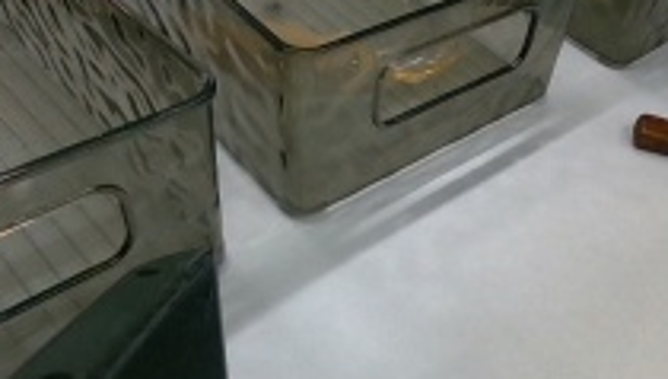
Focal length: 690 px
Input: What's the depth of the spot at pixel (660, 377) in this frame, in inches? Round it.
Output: 9in
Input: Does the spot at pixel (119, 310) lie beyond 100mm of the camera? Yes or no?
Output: No
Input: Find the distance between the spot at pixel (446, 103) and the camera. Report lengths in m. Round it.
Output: 0.28m
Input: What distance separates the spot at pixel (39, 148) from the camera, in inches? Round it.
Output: 11in
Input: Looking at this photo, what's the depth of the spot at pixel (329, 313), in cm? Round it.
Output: 24cm
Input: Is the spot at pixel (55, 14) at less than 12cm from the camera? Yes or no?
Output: No
